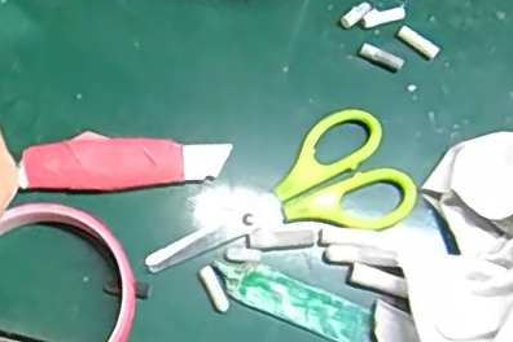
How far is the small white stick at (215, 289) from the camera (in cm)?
35.1
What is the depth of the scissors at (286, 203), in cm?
36.5
